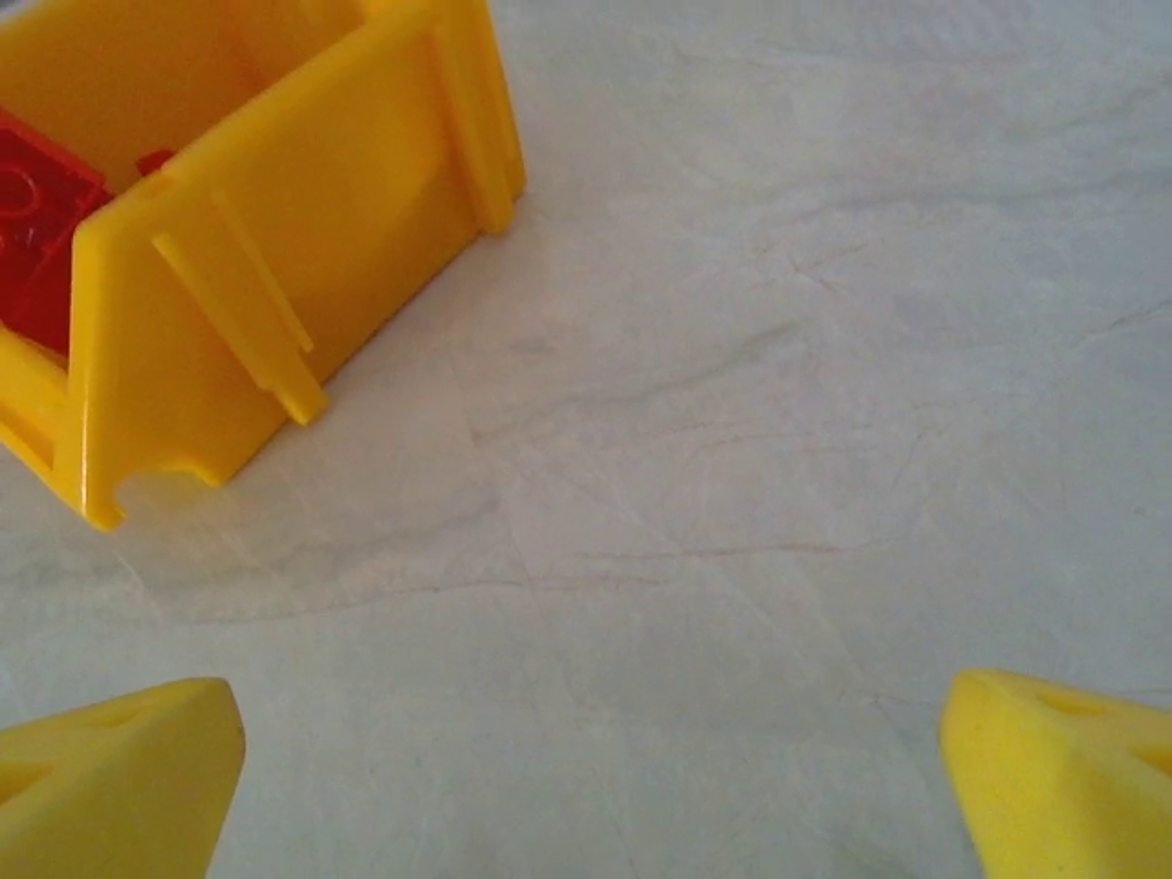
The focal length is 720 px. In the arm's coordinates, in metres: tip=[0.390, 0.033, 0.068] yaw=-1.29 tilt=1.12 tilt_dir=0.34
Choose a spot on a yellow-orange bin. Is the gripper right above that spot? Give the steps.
Yellow-orange bin: pixel (293, 220)
Spot straight below the gripper: (622, 805)
Error right in the image ≈ -0.071 m
Error up in the image ≈ 0.118 m
Image right, in the arm's axes = (cos(yaw), sin(yaw)) = (cos(-1.29), sin(-1.29)) = (0.277, -0.961)
Image up, in the arm's axes = (-sin(yaw), cos(yaw)) = (0.961, 0.277)
Move = error right × image right + error up × image up = -0.071 × (0.277, -0.961) + 0.118 × (0.961, 0.277) = (0.094, 0.101) m
New position = tip + move = (0.390, 0.033) + (0.094, 0.101) = (0.484, 0.134) m
Length of the move = √(0.094² + 0.101²) = 0.138 m
Lined up (within 0.02 m)? 0.138 ≥ 0.02, so no
